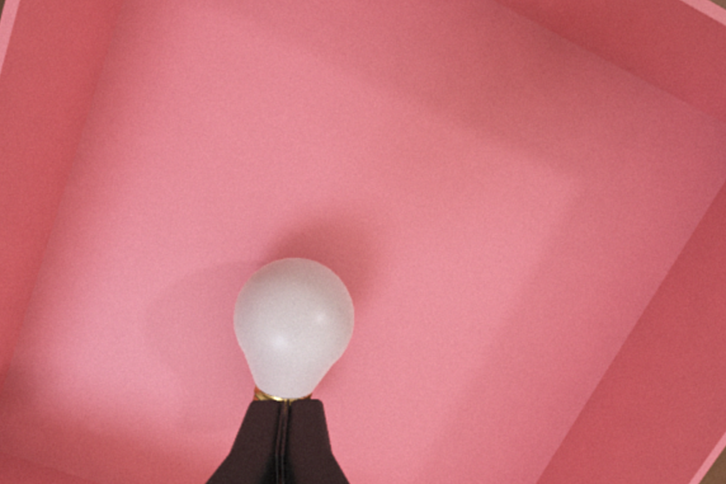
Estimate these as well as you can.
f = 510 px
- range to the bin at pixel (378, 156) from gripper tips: 129 mm
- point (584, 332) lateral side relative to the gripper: Right
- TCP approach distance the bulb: 52 mm
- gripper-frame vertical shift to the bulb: 10 mm up
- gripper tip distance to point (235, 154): 126 mm
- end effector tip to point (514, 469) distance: 180 mm
